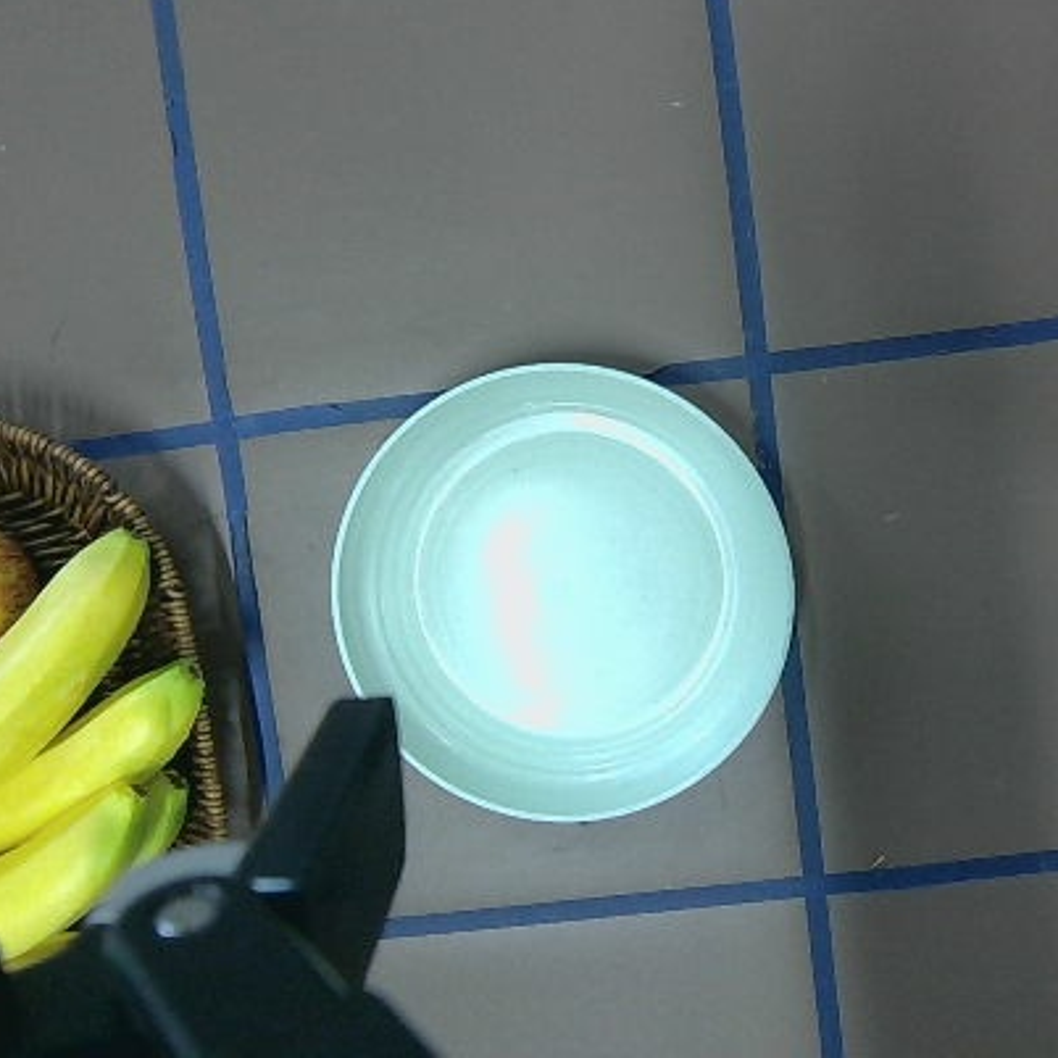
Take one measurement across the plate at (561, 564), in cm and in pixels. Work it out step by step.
True size ≈ 19.5 cm
Edges: (399, 429), (725, 755)
Size in pixels = √((725 - 399)² + (755 - 429)²) = 461 px
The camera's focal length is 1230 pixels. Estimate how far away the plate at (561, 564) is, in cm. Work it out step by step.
Distance from the camera = focal length × true size / size in pixels = 1230 × 19.5 / 461 = 52.0 cm
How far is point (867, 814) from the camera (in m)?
0.55
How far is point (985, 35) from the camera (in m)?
0.52
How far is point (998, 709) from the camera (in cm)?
54.4
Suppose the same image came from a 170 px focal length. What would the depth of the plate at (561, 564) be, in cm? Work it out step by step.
Distance from the camera = focal length × true size / size in pixels = 170 × 19.5 / 461 = 7.2 cm
